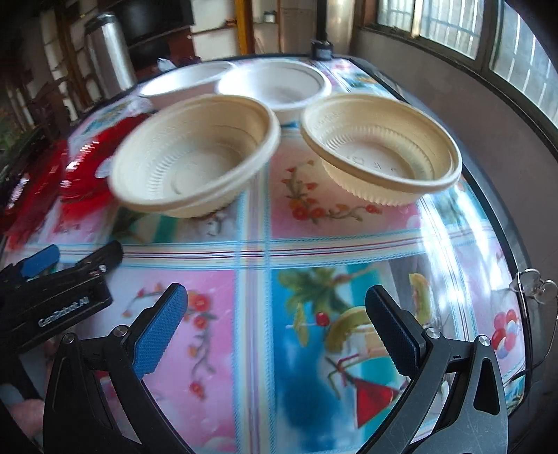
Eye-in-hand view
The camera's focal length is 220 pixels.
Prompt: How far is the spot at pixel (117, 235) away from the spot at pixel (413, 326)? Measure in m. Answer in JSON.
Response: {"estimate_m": 0.222}

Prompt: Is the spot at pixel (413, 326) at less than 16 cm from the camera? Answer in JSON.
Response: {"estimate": true}

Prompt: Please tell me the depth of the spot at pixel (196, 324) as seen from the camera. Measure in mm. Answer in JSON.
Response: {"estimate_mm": 118}

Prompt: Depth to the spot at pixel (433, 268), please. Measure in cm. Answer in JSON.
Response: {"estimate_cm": 13.5}

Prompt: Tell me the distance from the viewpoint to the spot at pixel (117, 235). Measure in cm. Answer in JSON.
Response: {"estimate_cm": 15.5}

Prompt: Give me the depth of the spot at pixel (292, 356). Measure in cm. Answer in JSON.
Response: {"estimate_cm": 10.9}

